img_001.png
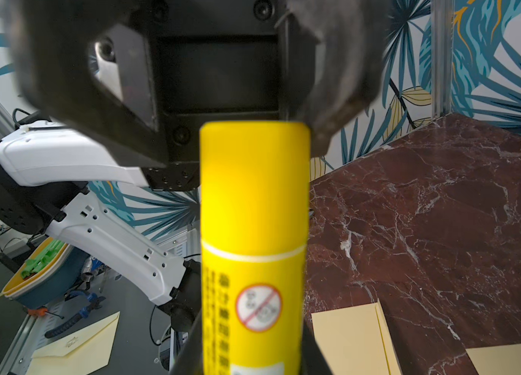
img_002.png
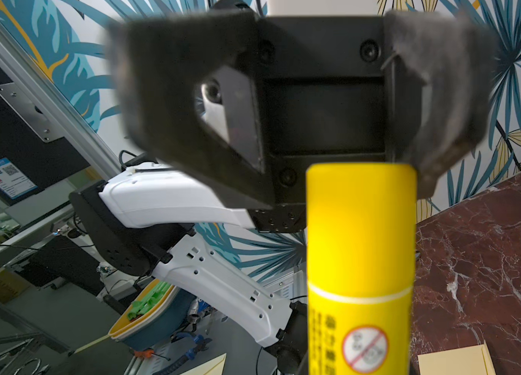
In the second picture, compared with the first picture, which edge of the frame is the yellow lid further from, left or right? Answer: left
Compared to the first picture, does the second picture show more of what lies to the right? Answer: no
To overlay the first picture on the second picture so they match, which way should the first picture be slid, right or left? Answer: right
